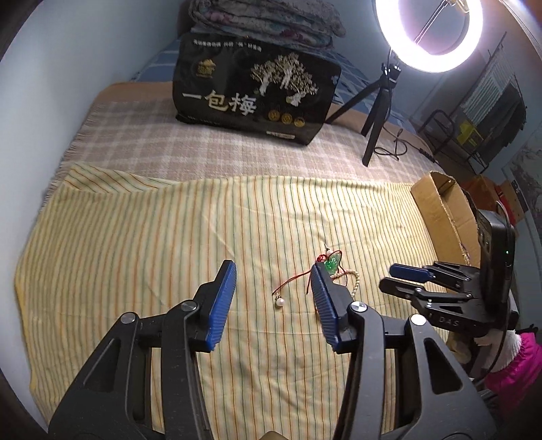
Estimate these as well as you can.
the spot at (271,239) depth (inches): 9.1
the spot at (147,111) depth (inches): 11.3
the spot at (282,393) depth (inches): 5.8
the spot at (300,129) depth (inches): 12.1
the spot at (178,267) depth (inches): 7.3
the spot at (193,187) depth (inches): 9.1
